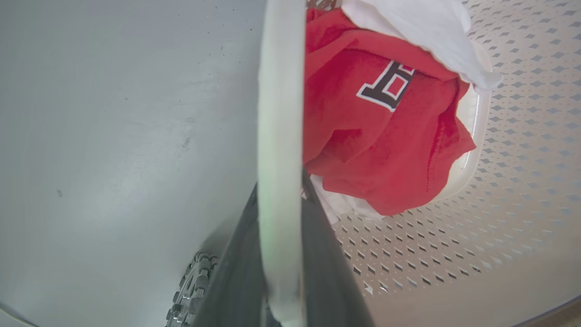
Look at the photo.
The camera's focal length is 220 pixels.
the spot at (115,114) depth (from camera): 40.3 cm
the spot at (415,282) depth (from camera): 23.9 cm
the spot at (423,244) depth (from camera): 27.2 cm
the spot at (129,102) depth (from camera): 40.3 cm
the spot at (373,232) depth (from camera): 29.3 cm
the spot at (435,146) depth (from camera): 23.4 cm
